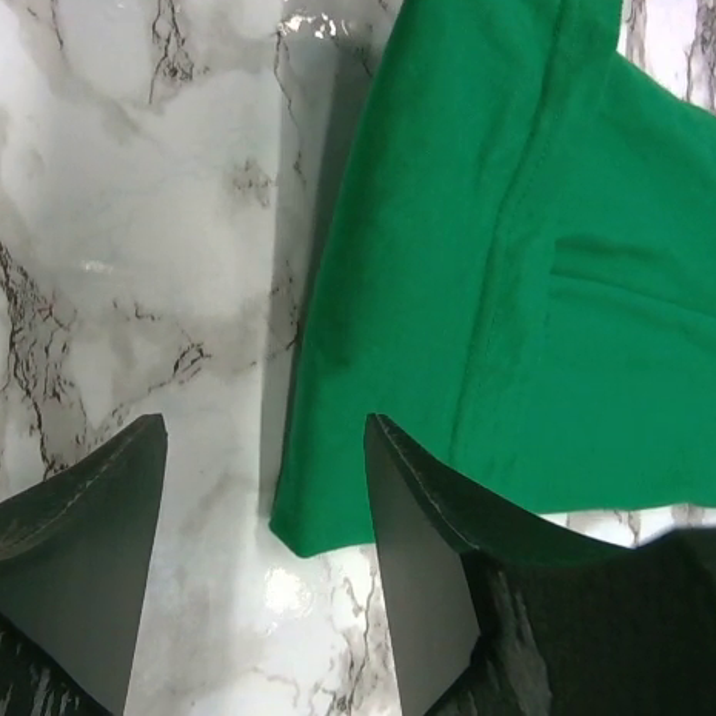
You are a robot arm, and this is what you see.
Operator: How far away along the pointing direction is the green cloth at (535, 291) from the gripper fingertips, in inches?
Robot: ~3.0 in.
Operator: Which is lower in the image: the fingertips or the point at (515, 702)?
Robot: The point at (515, 702).
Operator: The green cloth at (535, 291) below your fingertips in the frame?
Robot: No.
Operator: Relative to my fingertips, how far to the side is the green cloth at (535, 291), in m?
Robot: Right 0.097 m.
